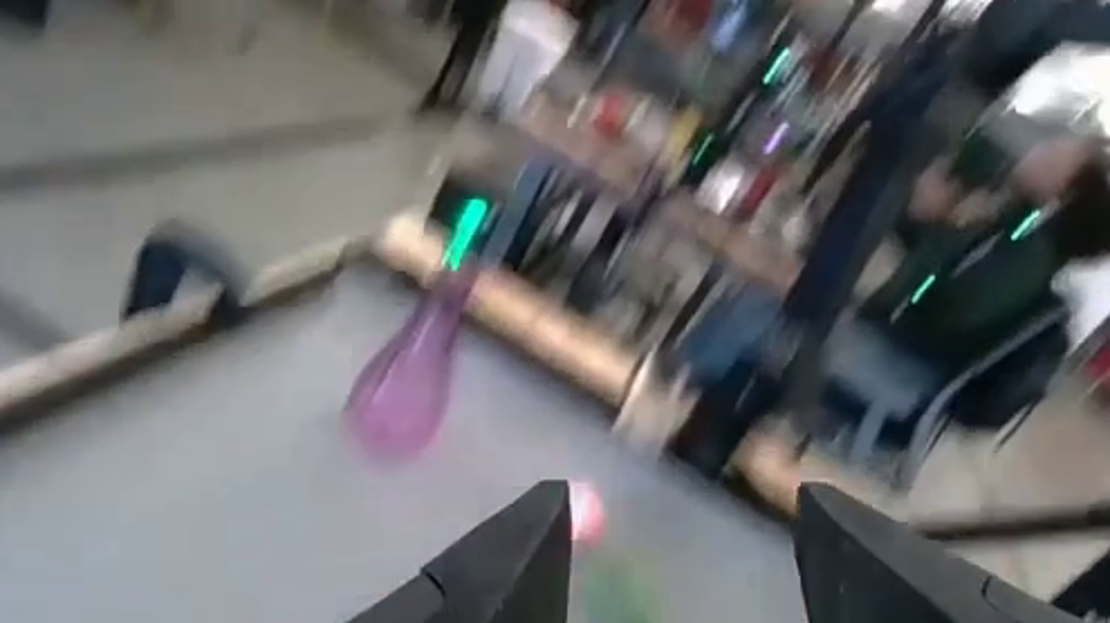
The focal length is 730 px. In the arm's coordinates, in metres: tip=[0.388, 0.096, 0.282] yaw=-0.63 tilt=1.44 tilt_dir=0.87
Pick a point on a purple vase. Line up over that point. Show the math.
Purple vase: pixel (404, 379)
Where the gripper would land: below the picture
Offset right in the picture ≈ -0.072 m
Offset up in the picture ≈ 0.361 m
Picture right, in the arm's axes = (cos(yaw), sin(yaw)) = (cos(-0.63), sin(-0.63)) = (0.808, -0.589)
Picture up, in the arm's axes = (-sin(yaw), cos(yaw)) = (0.589, 0.808)
Move = offset right · picture right + offset up · picture up = -0.072 · (0.808, -0.589) + 0.361 · (0.589, 0.808) = (0.154, 0.334) m
Target = tip + move = (0.388, 0.096) + (0.154, 0.334) = (0.542, 0.430) m
Distance to move = √(0.154² + 0.334²) = 0.368 m
Lined up before moving (within 0.02 m)? 0.368 ≥ 0.02, so no
